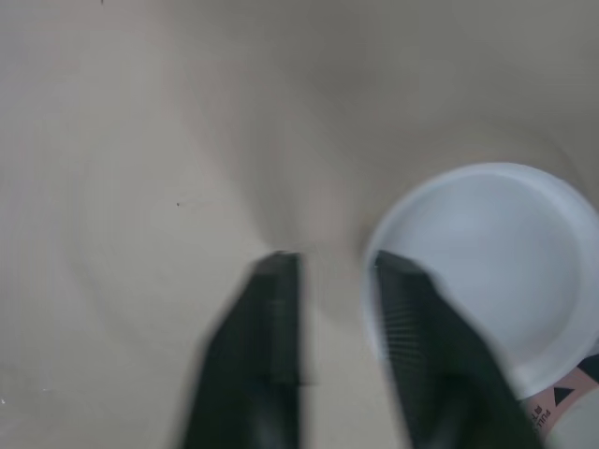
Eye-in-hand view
- What's the distance to pixel (94, 320) from the camera position?
- 10.8 centimeters
- The white lid @ (487, 262) is how far from the camera?
- 10.4 centimeters
- From where this photo was taken, how far away is pixel (413, 166)?
- 10.1 centimeters
- Estimate how far from the lens pixel (370, 305) is.
- 10.6 centimeters
- What's the z-distance of pixel (482, 289) from the camera?
- 10.5 centimeters
- What is the direct line distance between pixel (212, 182) and the white lid @ (487, 262)?
- 8.0 centimeters
- Find the distance between pixel (482, 289) and pixel (94, 320).
- 11.3 centimeters
